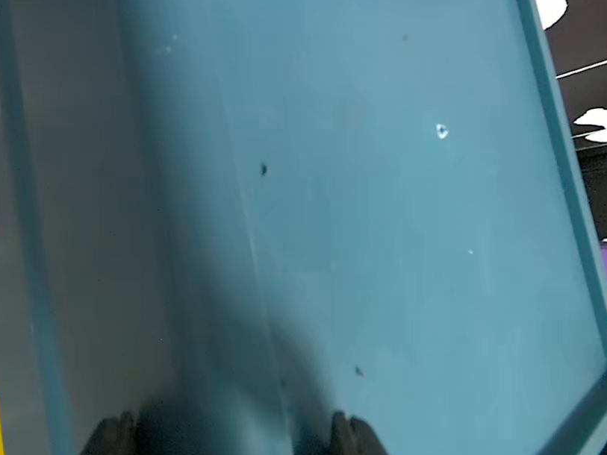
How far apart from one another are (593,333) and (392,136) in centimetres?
12.3

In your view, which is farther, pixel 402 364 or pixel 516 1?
pixel 516 1

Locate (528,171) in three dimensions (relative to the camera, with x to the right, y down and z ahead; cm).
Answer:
(7.7, -2.0, 18.4)

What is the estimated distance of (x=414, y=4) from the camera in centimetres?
14.5

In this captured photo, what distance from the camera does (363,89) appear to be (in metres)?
0.12

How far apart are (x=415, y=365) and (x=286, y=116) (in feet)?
0.21

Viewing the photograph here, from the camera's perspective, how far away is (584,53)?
492 mm

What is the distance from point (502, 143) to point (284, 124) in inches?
3.82

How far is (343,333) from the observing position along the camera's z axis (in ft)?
0.36

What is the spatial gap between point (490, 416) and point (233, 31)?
0.12m

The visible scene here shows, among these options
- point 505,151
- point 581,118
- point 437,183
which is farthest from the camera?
point 581,118

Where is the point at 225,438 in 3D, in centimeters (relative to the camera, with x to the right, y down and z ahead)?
(-1.2, 2.8, 7.5)

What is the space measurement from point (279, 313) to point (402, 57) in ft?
0.26

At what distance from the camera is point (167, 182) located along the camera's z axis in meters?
0.07

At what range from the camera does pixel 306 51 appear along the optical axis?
0.11 metres

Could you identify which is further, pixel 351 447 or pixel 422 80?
pixel 422 80

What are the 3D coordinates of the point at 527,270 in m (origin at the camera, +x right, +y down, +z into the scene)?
(0.070, 0.011, 0.174)

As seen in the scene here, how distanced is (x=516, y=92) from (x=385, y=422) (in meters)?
0.12

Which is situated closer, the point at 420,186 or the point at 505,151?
the point at 420,186

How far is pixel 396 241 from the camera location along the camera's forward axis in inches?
5.01

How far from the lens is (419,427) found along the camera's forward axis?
0.12 m

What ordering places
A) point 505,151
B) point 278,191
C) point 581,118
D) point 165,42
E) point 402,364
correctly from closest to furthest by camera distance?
point 165,42 → point 278,191 → point 402,364 → point 505,151 → point 581,118

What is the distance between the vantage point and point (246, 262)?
0.08m
